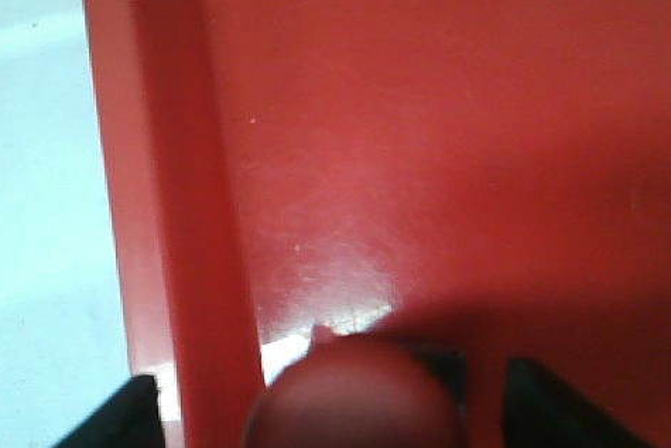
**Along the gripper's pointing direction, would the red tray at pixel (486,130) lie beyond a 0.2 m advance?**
No

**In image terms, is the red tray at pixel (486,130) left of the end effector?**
No

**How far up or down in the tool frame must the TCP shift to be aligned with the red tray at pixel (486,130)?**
0.030 m up

